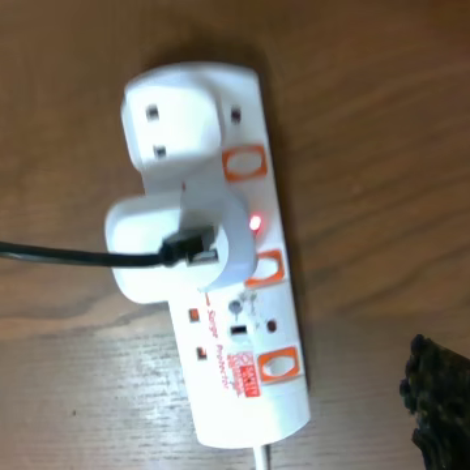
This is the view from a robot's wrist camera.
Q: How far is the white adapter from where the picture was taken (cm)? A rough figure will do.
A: Around 20 cm
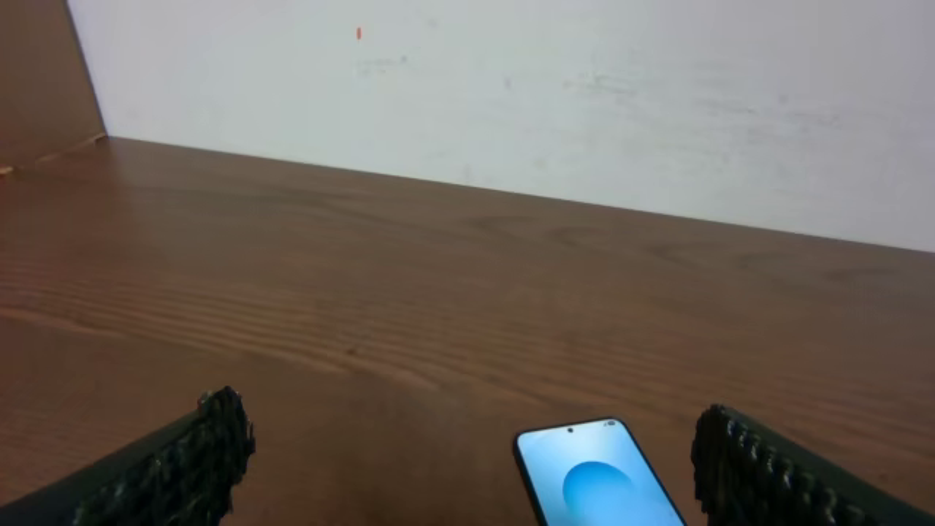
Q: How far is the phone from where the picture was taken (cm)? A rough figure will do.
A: Around 27 cm
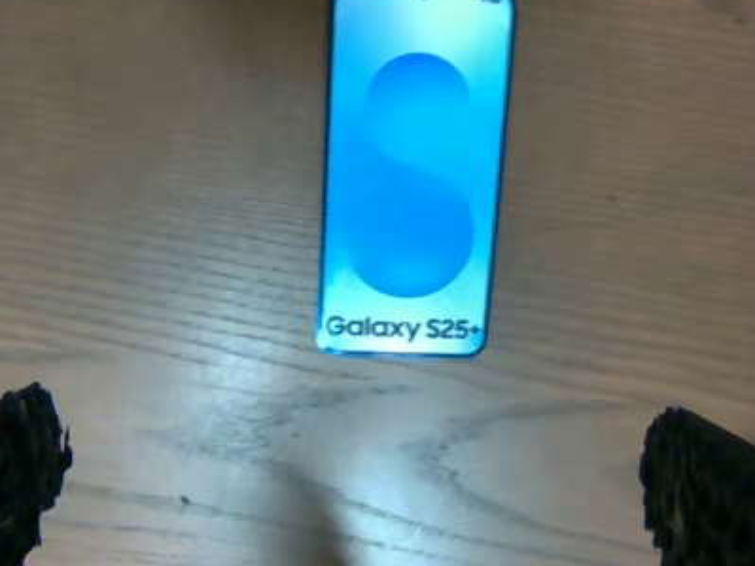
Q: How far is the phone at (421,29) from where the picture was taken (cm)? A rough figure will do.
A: Around 25 cm
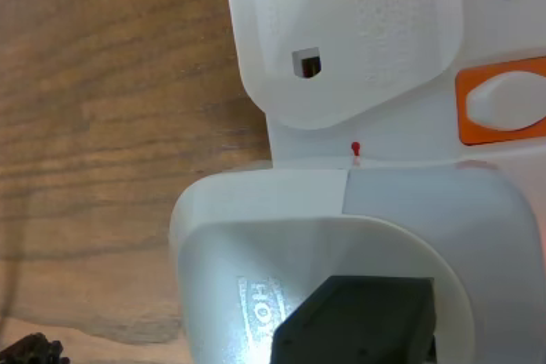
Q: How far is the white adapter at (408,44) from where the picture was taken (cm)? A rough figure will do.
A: Around 9 cm
